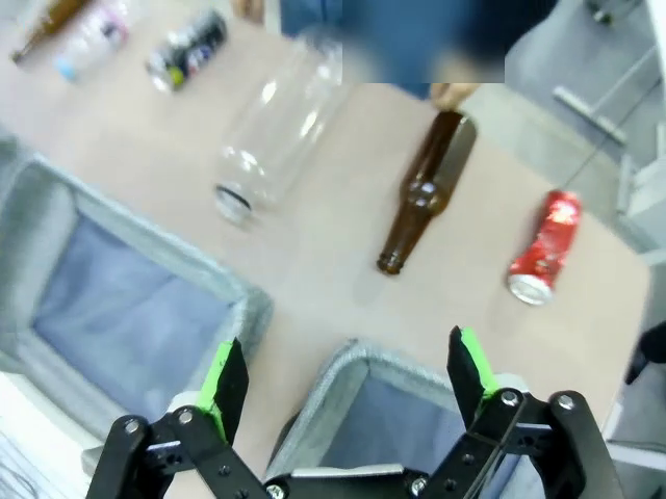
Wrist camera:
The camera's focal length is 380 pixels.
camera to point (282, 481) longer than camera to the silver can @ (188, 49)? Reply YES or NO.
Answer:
NO
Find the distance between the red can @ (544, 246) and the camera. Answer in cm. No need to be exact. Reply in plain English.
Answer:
Somewhere near 36 cm.
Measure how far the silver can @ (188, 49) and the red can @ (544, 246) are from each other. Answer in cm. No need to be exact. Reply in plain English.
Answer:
Around 47 cm, point to point.
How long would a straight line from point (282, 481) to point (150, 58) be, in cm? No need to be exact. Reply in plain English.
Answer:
Best guess: 50 cm.
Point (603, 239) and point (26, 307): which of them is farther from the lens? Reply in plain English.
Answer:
Point (603, 239) is more distant.
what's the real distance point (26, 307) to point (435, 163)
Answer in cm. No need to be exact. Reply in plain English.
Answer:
I get 45 cm.
